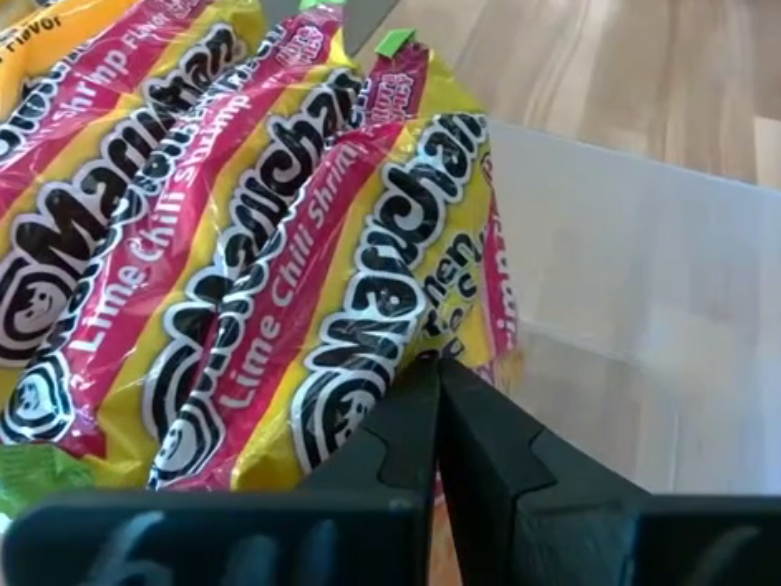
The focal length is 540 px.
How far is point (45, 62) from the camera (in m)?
0.13
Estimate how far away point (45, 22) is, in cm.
13.2
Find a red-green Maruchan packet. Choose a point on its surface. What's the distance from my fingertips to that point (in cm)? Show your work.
Where the fingertips would meet: pixel (441, 386), depth ≈ 11.0 cm
Red-green Maruchan packet: pixel (363, 271), depth ≈ 9.5 cm
Ahead = object depth − fingertip depth = 9.5 − 11.0 = -1.5 cm
Right of the fingertips ≈ -1.5 cm
Down from the fingertips ≈ -2.3 cm
Total distance = √(ahead² + right² + down²) = √((-1.5)² + (-1.5)² + (-2.3)²) = 3.1 cm
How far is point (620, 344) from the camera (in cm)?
20.6
